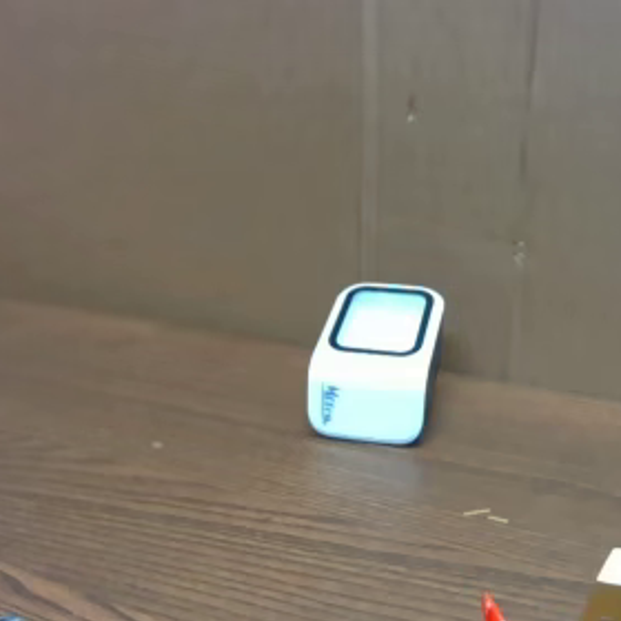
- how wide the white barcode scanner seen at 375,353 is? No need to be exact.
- 93 millimetres
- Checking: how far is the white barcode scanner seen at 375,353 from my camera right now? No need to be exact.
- 536 millimetres
